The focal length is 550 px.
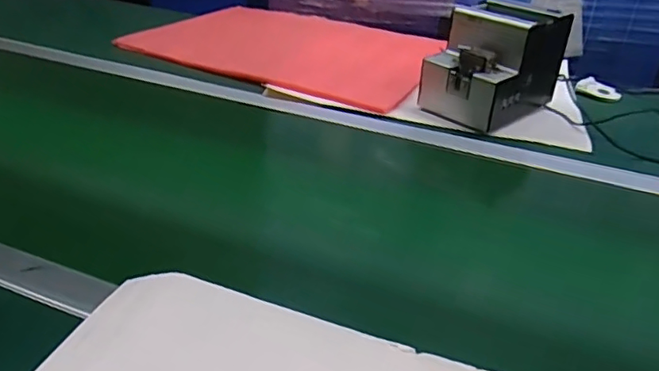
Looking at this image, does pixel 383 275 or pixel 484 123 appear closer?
pixel 484 123

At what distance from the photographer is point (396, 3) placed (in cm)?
116.8

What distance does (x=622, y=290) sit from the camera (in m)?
1.082

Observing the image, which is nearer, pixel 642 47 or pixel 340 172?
pixel 642 47

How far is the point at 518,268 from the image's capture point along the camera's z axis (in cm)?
118.4

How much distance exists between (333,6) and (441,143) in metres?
0.517

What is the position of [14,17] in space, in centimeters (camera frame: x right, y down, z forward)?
(-84.2, -44.9, 144.6)

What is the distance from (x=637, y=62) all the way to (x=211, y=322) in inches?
38.83

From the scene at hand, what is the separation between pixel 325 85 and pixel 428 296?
563mm

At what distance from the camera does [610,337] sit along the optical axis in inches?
42.48

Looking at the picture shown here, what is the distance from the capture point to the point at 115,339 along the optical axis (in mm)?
417

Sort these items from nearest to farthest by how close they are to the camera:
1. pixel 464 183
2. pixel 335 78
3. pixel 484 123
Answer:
pixel 484 123, pixel 335 78, pixel 464 183

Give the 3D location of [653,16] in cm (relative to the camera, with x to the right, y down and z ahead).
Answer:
(58.9, -30.8, 102.2)

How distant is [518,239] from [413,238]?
22.2 cm

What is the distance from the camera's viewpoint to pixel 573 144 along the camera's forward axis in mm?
783

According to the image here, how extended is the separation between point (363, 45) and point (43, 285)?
80.6cm

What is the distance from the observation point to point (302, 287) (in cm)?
133.9

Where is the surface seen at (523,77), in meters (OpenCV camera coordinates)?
(0.272, -0.152, 0.782)

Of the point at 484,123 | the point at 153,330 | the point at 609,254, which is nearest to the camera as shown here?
the point at 153,330

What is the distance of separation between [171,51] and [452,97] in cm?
51.9

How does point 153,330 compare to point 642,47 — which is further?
point 642,47

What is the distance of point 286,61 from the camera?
1.034 meters

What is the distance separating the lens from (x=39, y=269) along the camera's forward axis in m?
0.483
